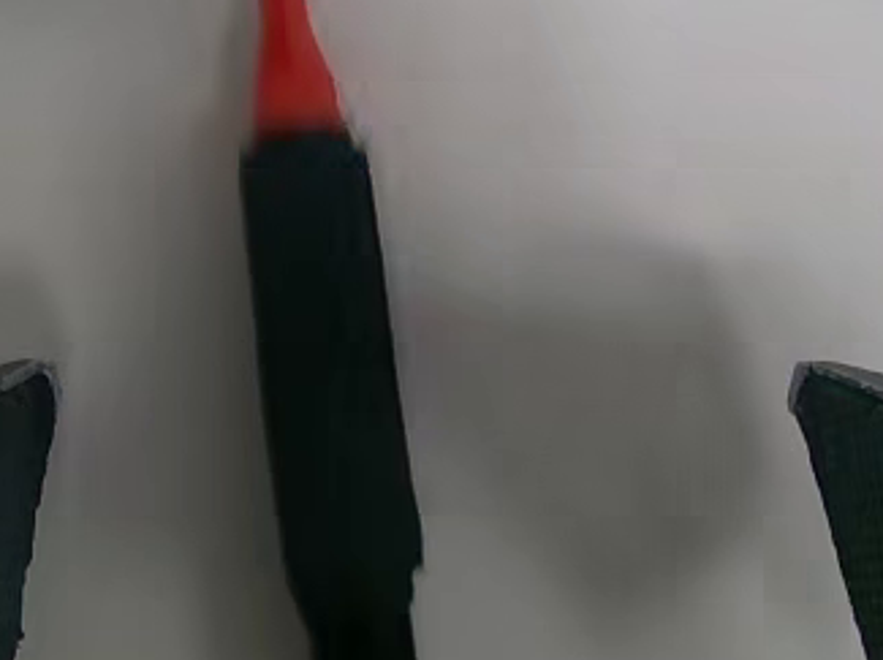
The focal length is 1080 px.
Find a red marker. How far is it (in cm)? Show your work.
Location: (330, 330)
Edge pixels: (267, 438), (399, 419)
Size in pixels = √((399 - 267)² + (438 - 419)²) = 133 px
Real size ≈ 1.3 cm
Distance = focal length × real size / size in pixels = 1080 × 1.3 / 133 = 10.6 cm
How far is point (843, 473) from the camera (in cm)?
9.2
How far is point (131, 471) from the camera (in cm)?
10.1
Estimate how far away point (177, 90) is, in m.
0.110
